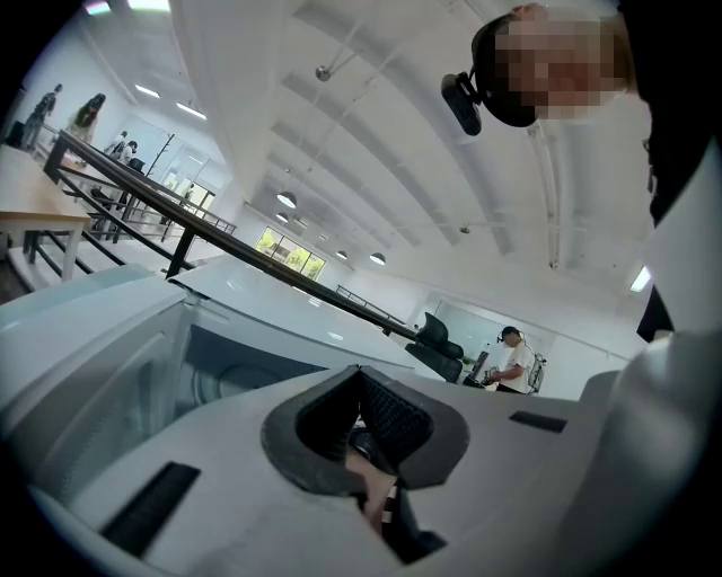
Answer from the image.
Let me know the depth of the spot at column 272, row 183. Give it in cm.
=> I'd say 461.5 cm.
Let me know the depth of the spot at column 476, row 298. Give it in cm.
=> I'd say 386.7 cm.
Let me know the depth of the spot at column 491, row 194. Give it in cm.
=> I'd say 236.8 cm.
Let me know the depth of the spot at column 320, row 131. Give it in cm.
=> I'd say 273.5 cm.
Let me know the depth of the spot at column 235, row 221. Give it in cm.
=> I'd say 444.0 cm.
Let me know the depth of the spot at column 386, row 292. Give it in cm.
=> I'd say 550.2 cm.
